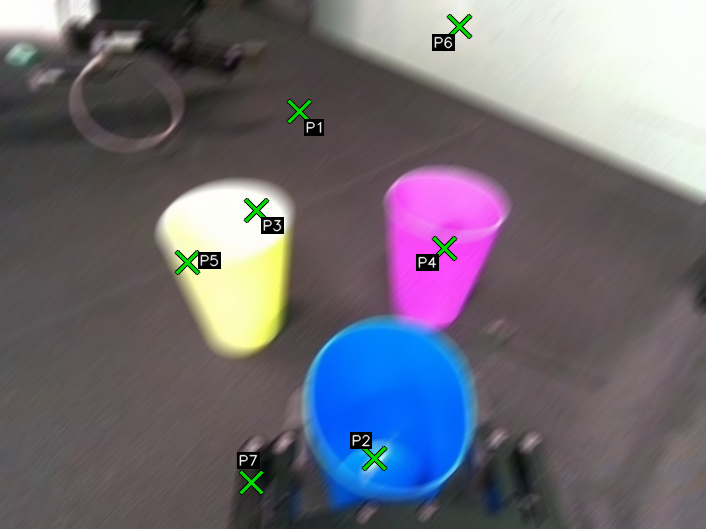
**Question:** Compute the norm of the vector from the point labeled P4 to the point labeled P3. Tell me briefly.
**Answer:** Roughly 104 mm in a straight line.

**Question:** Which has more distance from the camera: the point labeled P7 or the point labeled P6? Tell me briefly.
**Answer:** The point labeled P6.

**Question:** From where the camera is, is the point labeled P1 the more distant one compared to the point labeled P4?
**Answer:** Yes

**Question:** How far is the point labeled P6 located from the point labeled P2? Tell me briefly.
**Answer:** Straight line: 849 mm.

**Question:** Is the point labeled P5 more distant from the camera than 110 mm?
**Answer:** Yes

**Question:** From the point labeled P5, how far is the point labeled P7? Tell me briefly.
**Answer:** I'd say 106 mm.

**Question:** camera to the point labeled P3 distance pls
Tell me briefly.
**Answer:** It's about 254 mm away.

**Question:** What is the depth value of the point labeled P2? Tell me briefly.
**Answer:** The depth is 206 mm.

